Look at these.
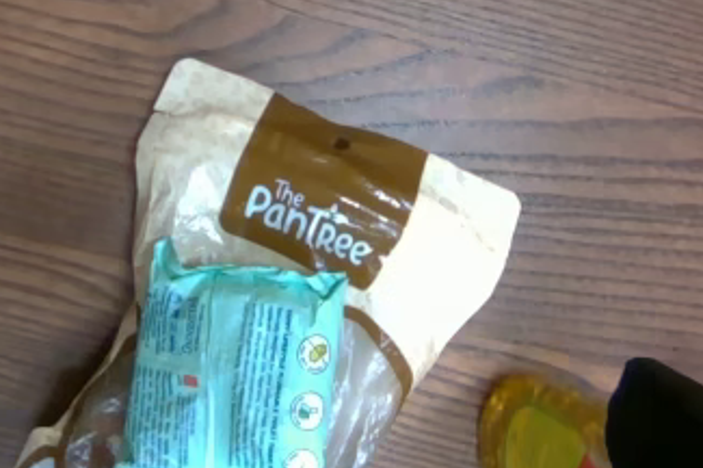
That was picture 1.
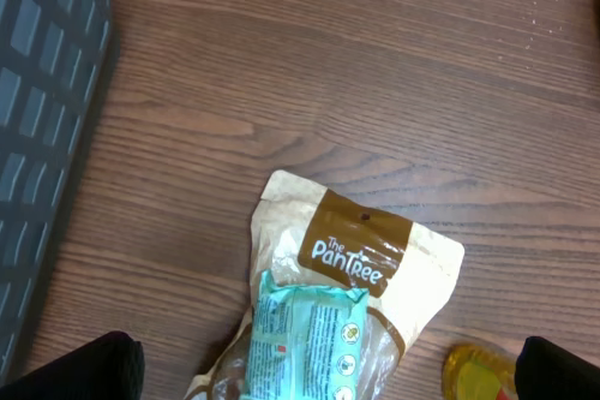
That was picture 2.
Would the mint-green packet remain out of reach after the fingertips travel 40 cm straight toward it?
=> no
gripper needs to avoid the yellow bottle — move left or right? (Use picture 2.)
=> left
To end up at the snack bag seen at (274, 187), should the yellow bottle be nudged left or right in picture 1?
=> left
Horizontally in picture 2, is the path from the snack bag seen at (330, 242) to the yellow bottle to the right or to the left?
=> right
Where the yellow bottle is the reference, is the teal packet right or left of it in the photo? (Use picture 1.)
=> left
